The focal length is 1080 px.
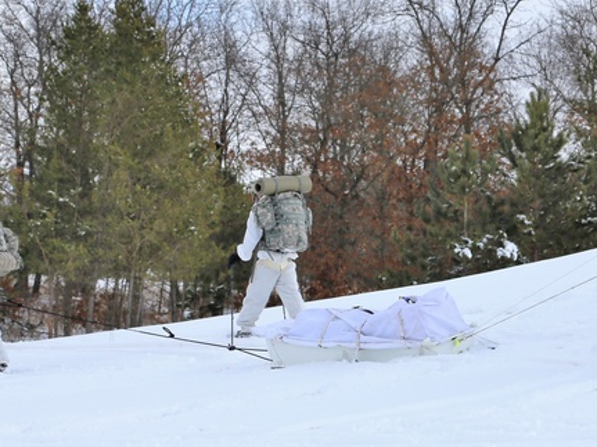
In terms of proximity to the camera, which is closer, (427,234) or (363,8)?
(427,234)

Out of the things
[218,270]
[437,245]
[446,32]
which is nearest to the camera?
[437,245]

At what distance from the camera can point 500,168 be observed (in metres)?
25.7

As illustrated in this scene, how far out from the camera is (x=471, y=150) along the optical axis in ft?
86.9

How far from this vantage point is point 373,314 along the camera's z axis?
10809 mm

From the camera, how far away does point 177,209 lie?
1162 inches

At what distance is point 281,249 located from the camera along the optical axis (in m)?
12.6

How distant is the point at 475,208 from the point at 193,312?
13.8 meters

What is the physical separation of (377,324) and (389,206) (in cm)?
2626

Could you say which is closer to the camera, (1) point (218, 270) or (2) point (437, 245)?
(2) point (437, 245)

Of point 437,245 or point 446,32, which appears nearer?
point 437,245

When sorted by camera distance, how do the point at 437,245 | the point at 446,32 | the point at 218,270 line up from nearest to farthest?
the point at 437,245
the point at 218,270
the point at 446,32

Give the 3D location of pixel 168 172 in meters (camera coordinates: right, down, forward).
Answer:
(-3.50, -1.40, 29.74)

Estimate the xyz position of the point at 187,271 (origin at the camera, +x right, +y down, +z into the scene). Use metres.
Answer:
(-2.99, 1.31, 29.94)

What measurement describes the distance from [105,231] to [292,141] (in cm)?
1126

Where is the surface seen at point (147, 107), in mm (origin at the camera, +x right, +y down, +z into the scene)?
(-4149, -3226, 30377)

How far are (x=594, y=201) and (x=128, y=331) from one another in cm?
1376

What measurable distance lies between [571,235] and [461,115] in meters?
13.6

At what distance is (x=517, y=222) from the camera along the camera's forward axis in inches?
967

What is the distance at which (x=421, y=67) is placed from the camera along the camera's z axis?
1512 inches

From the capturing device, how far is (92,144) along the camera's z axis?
3007 cm

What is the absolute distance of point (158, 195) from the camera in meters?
29.7

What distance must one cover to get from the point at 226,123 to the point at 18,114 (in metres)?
8.53
